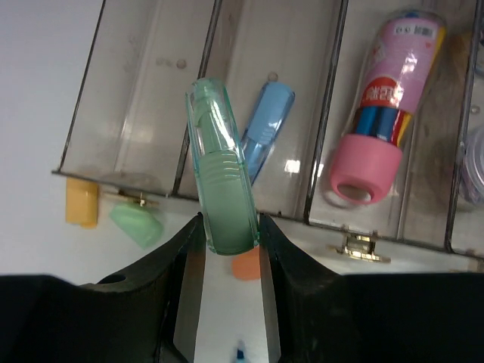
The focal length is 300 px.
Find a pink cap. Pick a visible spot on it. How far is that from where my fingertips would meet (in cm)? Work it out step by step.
Where the fingertips would meet: pixel (232, 222), depth: about 14.9 cm
Pink cap: pixel (367, 160), depth: about 19.6 cm
Forward = object depth - fingertip depth = 19.6 - 14.9 = 4.7 cm
Right of the fingertips: about 8.7 cm
Down from the fingertips: about -3.4 cm
Straight-line distance = sqrt(forward^2 + right^2 + down^2) = sqrt(4.7^2 + 8.7^2 + (-3.4)^2) = 10.5 cm
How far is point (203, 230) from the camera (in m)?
0.13
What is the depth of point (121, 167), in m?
0.25
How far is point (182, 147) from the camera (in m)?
0.25
